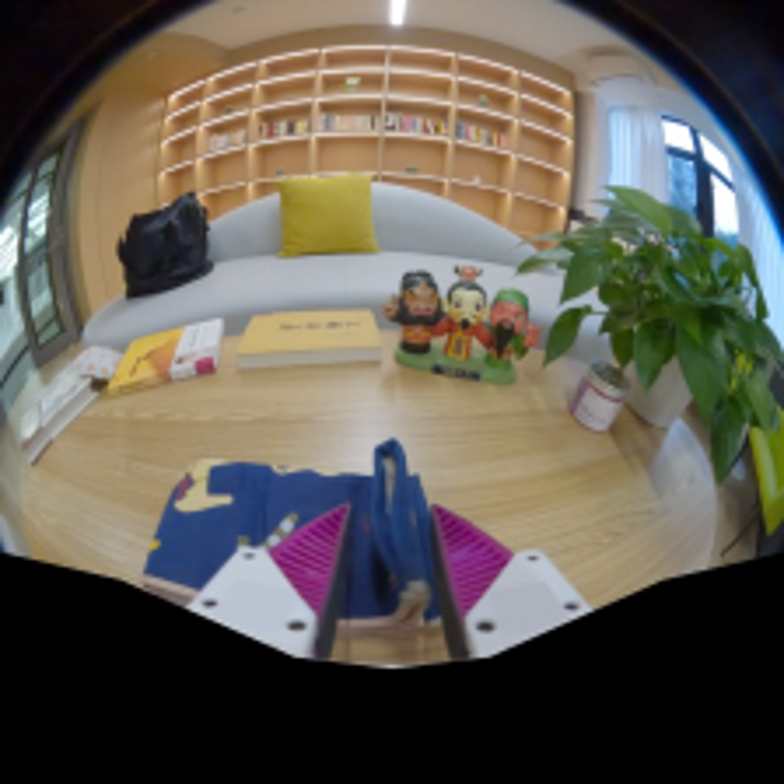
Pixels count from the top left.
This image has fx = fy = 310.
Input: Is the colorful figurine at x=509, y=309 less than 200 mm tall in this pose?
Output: yes
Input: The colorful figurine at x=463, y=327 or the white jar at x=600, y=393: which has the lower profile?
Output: the white jar
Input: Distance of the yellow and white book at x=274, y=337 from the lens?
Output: 416 mm
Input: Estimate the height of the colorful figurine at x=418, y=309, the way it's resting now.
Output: 113 mm
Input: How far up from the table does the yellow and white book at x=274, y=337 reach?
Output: 26 mm
